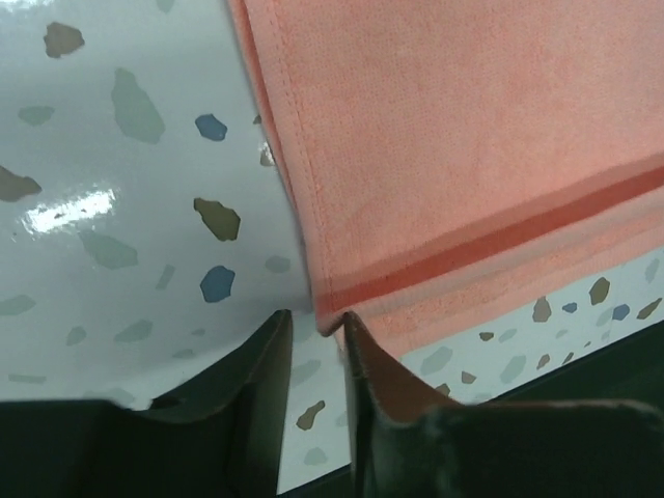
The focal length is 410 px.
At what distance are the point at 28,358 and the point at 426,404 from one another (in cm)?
14.2

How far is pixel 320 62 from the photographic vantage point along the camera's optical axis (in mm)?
126

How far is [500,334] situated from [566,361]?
0.069 meters

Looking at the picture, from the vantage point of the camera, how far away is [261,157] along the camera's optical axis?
13.6 cm

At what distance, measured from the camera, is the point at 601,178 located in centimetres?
18.7

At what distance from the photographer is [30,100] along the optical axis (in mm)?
109

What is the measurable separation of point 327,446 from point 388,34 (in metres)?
0.191

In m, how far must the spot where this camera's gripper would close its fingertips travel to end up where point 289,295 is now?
0.020

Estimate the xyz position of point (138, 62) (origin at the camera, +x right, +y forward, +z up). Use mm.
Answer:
(-57, 113, 54)

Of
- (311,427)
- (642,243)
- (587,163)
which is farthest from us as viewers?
(642,243)

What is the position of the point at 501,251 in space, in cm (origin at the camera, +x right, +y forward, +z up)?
(7.4, 18.4, 0.0)

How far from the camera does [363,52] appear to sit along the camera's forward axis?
0.423 feet

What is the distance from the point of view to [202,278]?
0.485 feet

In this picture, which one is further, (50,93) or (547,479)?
(50,93)

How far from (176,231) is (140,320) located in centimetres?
3.7

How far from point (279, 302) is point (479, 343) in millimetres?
116

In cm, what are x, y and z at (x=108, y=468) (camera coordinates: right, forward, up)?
(-2.1, 3.6, -2.0)

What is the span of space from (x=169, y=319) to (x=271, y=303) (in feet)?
0.125

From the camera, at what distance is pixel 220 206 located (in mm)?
139

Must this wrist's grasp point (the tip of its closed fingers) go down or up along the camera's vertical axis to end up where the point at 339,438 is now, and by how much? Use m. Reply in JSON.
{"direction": "down", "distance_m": 0.073}

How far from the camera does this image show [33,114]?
0.111 meters

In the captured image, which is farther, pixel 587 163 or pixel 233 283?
pixel 587 163

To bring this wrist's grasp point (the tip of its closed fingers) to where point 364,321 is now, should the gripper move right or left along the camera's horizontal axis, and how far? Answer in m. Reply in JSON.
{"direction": "right", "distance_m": 0.020}

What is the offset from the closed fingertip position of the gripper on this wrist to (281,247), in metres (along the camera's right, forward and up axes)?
(-0.013, 0.004, 0.026)

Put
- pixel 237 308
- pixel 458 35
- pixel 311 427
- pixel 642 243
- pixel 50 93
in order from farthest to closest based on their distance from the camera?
pixel 642 243 → pixel 311 427 → pixel 237 308 → pixel 458 35 → pixel 50 93

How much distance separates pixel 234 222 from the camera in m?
0.143

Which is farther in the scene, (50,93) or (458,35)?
(458,35)
